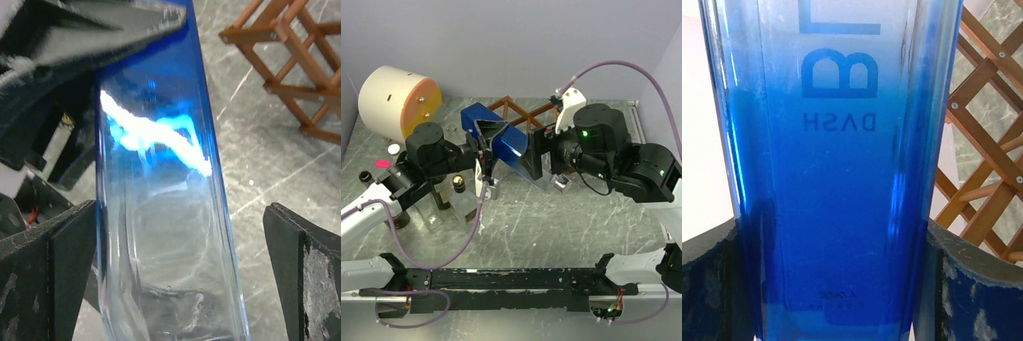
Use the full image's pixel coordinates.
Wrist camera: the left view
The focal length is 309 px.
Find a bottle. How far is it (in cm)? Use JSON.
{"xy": [164, 177], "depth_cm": 14.7}
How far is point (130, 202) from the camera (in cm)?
14.4
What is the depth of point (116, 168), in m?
0.149
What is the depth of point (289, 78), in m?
0.562
